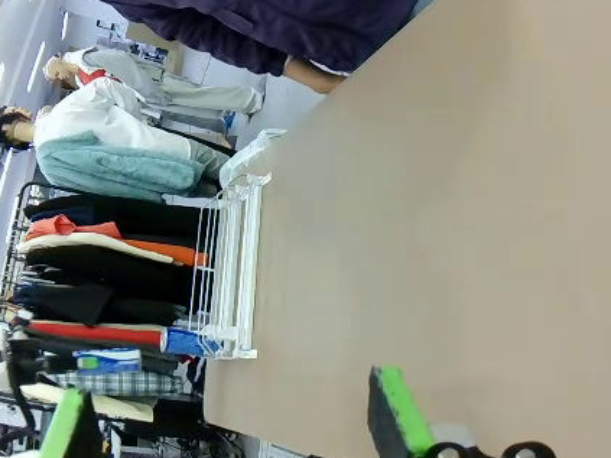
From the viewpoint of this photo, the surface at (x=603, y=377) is 371mm away.
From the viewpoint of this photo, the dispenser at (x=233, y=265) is 1213mm away.
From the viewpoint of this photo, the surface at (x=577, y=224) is 424mm away.
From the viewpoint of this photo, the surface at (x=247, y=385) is 1055mm away.
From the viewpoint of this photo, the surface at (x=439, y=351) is 565mm away.
